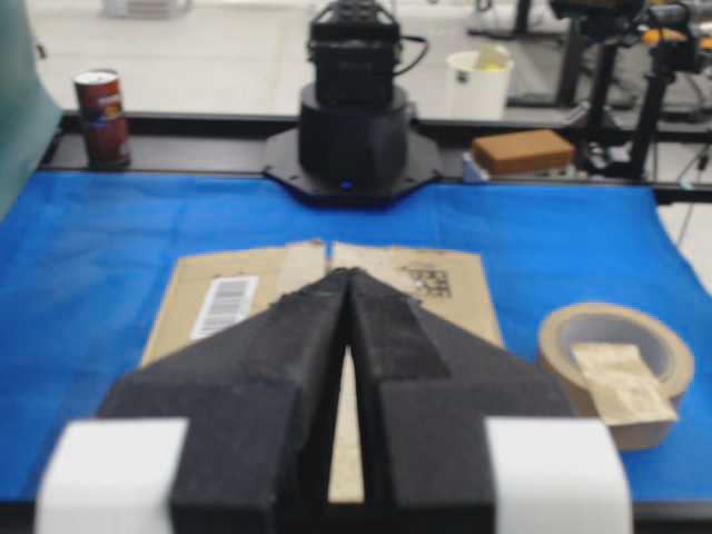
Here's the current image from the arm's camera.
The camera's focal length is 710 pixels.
How far into the scene is the spot at x=681, y=470, counting from the camera? Report lengths in mm. Roughly is fine. Just the number. 443
Looking at this photo, what's the depth of the spot at x=471, y=283? Report lengths in mm. Roughly is fine. Just the number. 464
What's the length of the vector from the spot at x=510, y=510 to the spot at x=439, y=407? Report lengths in mm. Roughly is fine. Just the number. 13
Please tell me whether the spot at x=145, y=451 or the spot at x=22, y=434 is farther from the camera. spot at x=22, y=434
